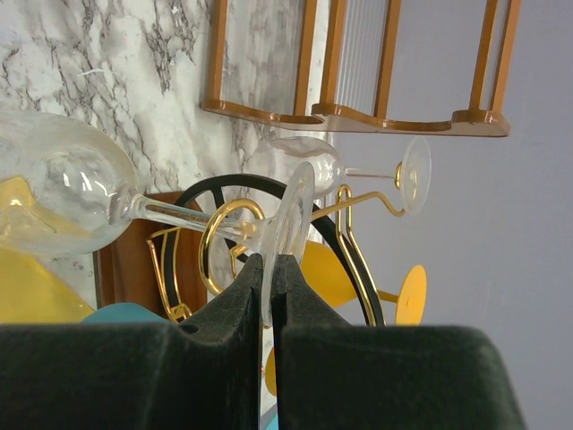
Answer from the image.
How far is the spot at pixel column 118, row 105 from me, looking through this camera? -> The depth is 35.4cm.
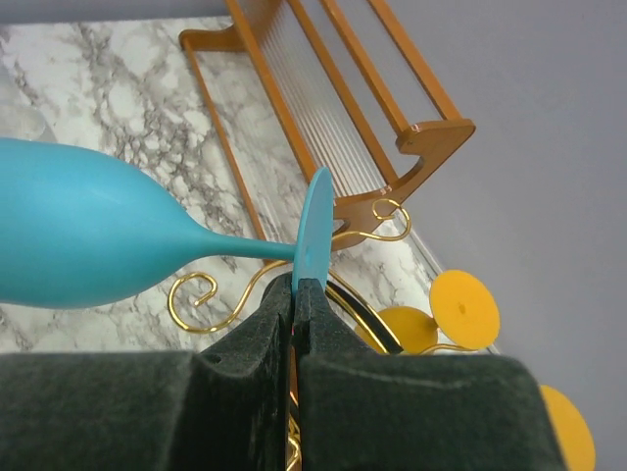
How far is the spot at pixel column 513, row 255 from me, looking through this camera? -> The depth is 61.8cm.
